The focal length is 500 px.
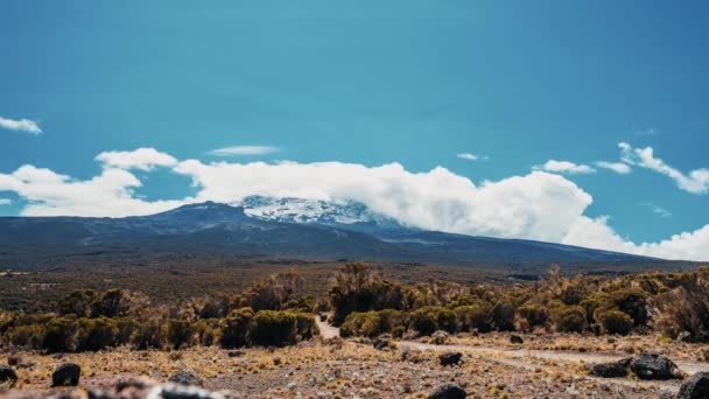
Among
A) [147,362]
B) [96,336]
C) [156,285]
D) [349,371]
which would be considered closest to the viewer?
[349,371]

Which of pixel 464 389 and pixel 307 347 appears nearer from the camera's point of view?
pixel 464 389

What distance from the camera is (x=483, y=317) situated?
36.2 meters

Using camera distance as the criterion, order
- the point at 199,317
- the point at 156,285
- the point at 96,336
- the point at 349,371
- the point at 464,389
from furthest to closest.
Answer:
the point at 156,285 → the point at 199,317 → the point at 96,336 → the point at 349,371 → the point at 464,389

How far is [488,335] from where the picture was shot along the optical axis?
3359cm

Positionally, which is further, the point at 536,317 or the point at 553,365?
the point at 536,317

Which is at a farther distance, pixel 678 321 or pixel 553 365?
pixel 678 321

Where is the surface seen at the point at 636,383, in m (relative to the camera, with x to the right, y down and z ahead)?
(8.98, 5.86, 15.82)

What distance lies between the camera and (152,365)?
877 inches

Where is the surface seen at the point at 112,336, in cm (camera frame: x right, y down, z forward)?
(-1481, 839, 3036)

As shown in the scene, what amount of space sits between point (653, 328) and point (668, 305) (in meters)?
3.56

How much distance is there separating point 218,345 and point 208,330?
5.35ft

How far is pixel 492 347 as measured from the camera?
91.9 ft

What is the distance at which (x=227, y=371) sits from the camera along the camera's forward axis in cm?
2075

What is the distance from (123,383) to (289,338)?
29462mm

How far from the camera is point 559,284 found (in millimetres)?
47094

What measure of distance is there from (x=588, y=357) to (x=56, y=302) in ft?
137

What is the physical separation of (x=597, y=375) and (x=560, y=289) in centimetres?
2925

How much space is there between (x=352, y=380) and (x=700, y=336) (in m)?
19.4

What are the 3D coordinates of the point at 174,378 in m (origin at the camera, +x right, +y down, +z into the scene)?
(-5.11, 5.08, 14.08)

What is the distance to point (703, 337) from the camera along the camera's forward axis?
25109 millimetres

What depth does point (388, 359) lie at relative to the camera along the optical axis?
22.6m

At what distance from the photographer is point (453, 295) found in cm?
5194
